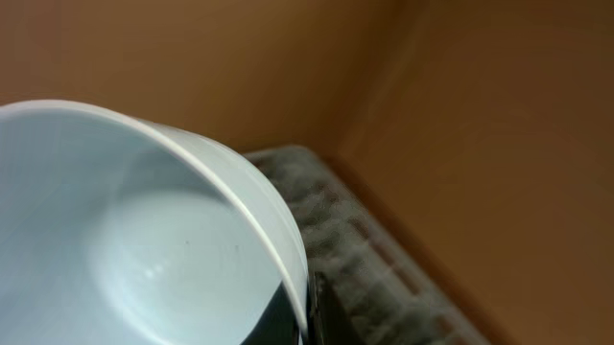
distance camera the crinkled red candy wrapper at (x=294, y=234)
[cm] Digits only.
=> No crinkled red candy wrapper in this image.
Next: the held bowl at (x=144, y=250) or point (x=531, y=327), which is closer to the camera?
=> held bowl at (x=144, y=250)
Report the depth value at point (x=598, y=318). [cm] Digits only.
=> 47.2
I'm trying to tell which is farther from the camera, point (x=137, y=301) or point (x=373, y=256).
=> point (x=373, y=256)
